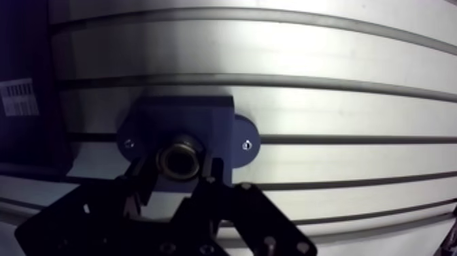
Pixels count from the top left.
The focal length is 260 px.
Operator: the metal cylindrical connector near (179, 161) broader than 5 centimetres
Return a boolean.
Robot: false
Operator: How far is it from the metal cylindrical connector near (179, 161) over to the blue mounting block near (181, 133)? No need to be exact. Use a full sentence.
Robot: In the real scene, the metal cylindrical connector near (179, 161) and the blue mounting block near (181, 133) are separated by 2 centimetres, point to point.
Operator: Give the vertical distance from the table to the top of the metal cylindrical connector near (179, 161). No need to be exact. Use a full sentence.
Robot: Measured up from the table, the highest point of the metal cylindrical connector near (179, 161) is at 4 centimetres.
